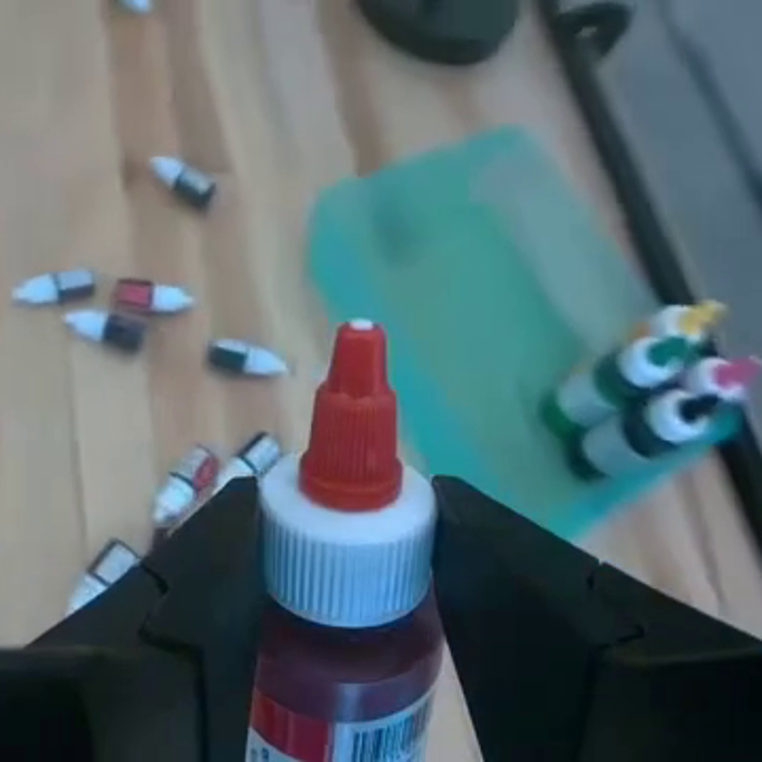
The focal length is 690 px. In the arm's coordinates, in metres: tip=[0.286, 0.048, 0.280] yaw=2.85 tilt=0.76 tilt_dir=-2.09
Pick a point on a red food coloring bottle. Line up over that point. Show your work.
Red food coloring bottle: at (339, 553)
Going straight down, the gripper lands at: (346, 502)
Error right in the picture ≈ -0.005 m
Error up in the picture ≈ -0.010 m
Picture right, in the arm's axes = (cos(yaw), sin(yaw)) = (cos(2.85), sin(2.85)) = (-0.958, 0.287)
Picture up, in the arm's axes = (-sin(yaw), cos(yaw)) = (-0.287, -0.958)
Move = error right * picture right + error up * picture up = -0.005 * (-0.958, 0.287) + (-0.010) * (-0.287, -0.958) = (0.008, 0.008) m
Goal = tip + move = (0.286, 0.048) + (0.008, 0.008) = (0.294, 0.056) m
Length of the move = sqrt(0.008^2 + 0.008^2) = 0.011 m
Lined up to begin with (within 0.02 m)? 0.011 < 0.02, so yes
